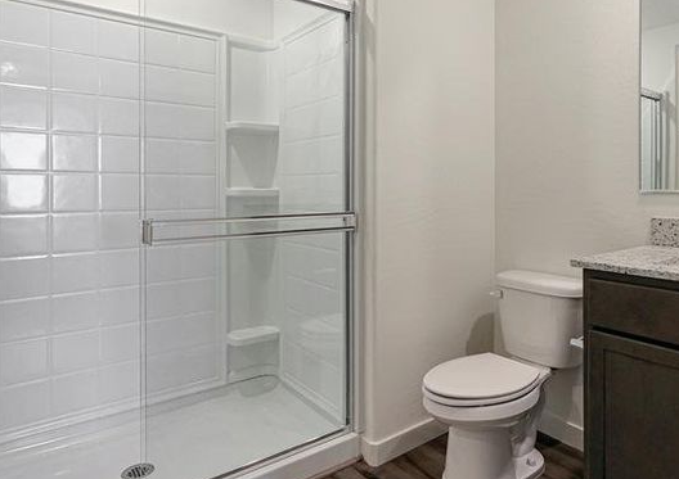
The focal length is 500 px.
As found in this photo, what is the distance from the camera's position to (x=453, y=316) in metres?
2.29

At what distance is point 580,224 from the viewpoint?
1990 millimetres

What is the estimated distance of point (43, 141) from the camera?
2262mm

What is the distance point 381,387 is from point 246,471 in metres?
0.57

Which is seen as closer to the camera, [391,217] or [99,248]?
[391,217]

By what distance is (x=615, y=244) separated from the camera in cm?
187

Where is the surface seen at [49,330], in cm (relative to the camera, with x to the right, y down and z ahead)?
(-123, 38, 237)

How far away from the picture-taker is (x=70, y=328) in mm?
2405

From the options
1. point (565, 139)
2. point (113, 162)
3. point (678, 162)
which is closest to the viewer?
point (678, 162)

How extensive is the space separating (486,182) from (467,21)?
2.54 ft

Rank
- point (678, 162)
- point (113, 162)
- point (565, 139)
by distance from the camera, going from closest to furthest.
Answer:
point (678, 162)
point (565, 139)
point (113, 162)

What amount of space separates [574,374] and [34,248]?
7.71ft

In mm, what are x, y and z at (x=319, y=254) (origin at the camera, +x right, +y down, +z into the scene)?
(-72, 59, 2171)

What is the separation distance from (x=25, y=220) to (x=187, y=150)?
83cm

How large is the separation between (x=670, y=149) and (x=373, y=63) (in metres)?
1.18

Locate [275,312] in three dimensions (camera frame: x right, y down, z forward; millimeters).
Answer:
(-264, 314, 2287)

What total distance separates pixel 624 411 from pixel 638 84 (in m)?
1.19

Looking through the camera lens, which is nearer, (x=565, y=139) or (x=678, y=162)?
(x=678, y=162)

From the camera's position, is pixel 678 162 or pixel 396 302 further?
pixel 396 302

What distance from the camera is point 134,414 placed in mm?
2534

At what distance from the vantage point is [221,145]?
2.03 m

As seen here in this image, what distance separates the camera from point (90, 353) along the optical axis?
8.07 ft

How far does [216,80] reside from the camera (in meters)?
2.02
